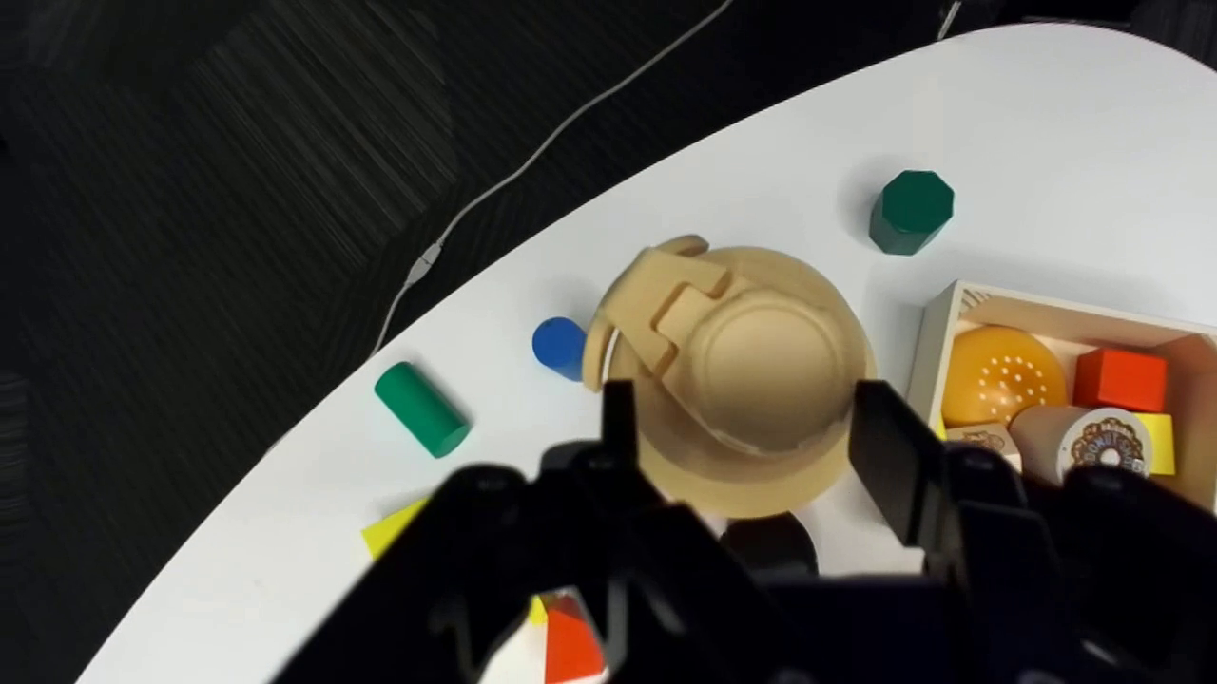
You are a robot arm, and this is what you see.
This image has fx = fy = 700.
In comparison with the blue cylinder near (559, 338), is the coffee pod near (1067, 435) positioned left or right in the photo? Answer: right
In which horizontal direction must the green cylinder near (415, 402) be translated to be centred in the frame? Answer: right
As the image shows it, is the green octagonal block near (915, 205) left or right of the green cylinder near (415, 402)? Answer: right
